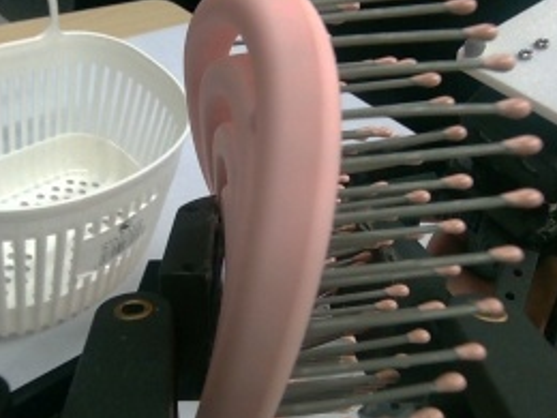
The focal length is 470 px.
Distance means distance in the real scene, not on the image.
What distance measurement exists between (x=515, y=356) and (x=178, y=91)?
227mm

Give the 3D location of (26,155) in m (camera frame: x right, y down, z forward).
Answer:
(-0.155, -0.033, 0.273)

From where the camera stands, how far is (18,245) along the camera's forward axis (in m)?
0.174

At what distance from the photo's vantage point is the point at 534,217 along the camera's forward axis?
18.7 centimetres

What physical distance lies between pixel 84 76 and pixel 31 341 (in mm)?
155

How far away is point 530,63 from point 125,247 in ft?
0.626

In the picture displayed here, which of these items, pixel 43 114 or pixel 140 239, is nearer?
pixel 140 239

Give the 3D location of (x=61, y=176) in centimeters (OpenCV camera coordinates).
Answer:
(-14.6, -2.2, 30.0)

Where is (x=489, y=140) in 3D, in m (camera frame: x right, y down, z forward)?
(0.088, -0.029, 0.202)

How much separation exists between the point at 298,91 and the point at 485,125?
0.582 feet

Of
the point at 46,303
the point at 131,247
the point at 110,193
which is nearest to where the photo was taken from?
the point at 110,193

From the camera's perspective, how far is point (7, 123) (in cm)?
25.2

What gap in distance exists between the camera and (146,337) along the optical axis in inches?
2.55

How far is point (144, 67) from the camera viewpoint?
0.878ft

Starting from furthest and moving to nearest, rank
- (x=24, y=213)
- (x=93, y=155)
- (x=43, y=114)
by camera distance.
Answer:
(x=93, y=155)
(x=43, y=114)
(x=24, y=213)

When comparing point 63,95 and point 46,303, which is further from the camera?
point 63,95

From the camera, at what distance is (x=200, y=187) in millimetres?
358

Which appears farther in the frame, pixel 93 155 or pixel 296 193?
pixel 93 155

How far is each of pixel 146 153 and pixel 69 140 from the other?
55 millimetres

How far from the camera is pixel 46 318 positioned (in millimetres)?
225

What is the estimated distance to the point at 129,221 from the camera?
0.711 ft

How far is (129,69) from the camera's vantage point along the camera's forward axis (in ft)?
0.893

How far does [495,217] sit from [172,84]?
17.7 cm
